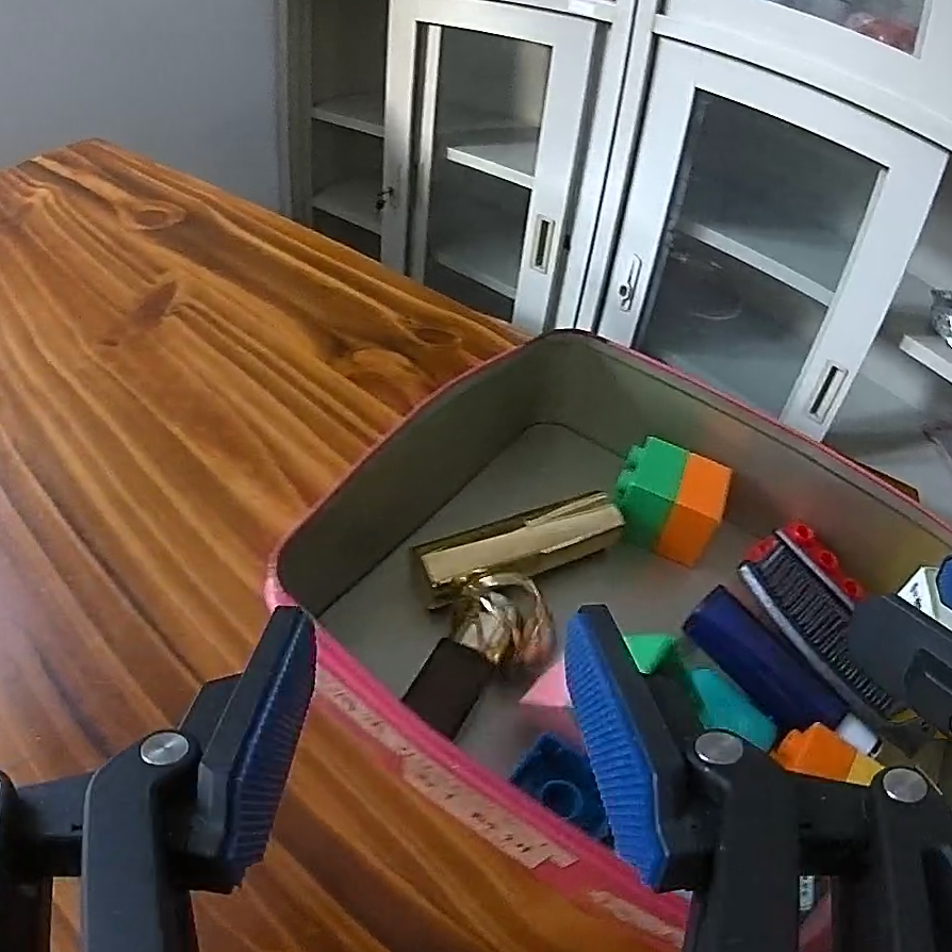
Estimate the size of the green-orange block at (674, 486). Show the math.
Actual size ≈ 4.2 cm
Edge pixels: (648, 548), (690, 452)
Size in pixels = √((690 − 648)² + (548 − 452)²) = 105 px
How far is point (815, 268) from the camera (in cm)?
85.3
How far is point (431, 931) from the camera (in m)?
0.152
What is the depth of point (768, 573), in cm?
22.1
